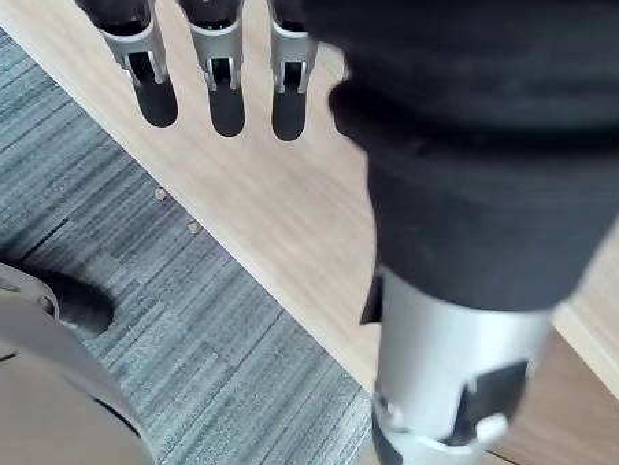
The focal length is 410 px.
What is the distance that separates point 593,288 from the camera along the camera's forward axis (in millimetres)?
227

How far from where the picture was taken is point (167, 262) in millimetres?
575

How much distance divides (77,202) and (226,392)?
33.4 cm

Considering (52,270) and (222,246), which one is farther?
(222,246)

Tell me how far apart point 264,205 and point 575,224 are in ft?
1.749

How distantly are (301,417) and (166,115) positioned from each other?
57.6 centimetres

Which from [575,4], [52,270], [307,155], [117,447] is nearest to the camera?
[575,4]

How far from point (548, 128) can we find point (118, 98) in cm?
55.8

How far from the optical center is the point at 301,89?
0.165 metres

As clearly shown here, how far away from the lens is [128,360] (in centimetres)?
54.4

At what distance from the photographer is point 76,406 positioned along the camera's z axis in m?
0.190

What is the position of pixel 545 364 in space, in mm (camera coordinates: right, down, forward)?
(260, 144, 500)

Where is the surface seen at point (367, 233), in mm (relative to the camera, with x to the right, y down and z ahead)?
(86, 0, 637)

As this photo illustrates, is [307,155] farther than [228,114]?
Yes

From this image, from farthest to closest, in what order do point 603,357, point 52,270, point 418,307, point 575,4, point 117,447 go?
point 52,270 > point 603,357 > point 117,447 > point 418,307 > point 575,4

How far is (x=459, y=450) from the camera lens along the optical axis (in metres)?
0.070

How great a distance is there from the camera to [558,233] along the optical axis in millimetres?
51

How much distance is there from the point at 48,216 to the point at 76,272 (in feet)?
0.266

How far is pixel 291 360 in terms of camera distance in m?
0.640

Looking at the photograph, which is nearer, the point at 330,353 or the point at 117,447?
the point at 117,447

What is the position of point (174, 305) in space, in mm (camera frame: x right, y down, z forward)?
(-189, 101, 575)

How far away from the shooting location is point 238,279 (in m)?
0.616

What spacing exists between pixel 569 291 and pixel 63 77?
0.605m
